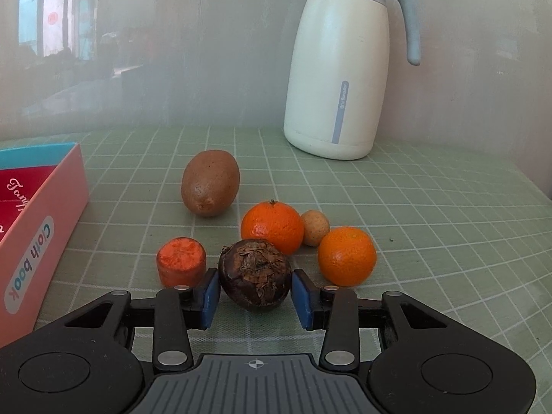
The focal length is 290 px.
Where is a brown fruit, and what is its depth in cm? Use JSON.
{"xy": [210, 178], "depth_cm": 20.6}
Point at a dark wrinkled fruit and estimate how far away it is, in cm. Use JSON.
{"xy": [255, 273], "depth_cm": 12.6}
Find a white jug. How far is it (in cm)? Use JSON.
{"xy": [340, 54], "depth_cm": 27.4}
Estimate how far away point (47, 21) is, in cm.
29.8
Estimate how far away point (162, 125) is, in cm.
42.3
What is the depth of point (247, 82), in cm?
39.8
